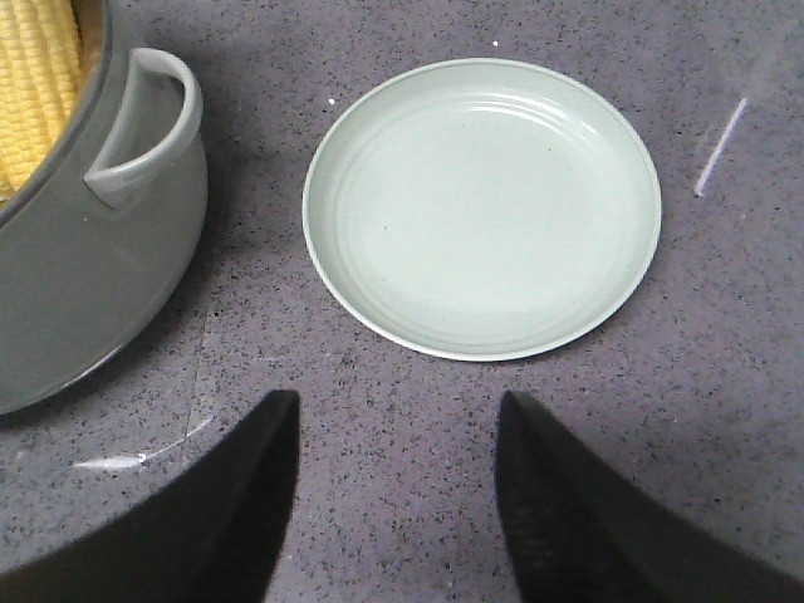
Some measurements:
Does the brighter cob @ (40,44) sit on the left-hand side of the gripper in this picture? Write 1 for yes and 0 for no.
1
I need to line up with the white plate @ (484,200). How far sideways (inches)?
Probably 2.0 in to the right.
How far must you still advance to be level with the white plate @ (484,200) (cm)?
26.0 cm in the pointing direction.
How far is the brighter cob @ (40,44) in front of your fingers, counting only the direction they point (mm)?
Around 194 mm to go.
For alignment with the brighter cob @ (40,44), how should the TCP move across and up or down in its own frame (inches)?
It's 6.2 in to the left and 2.7 in up in the gripper's frame.
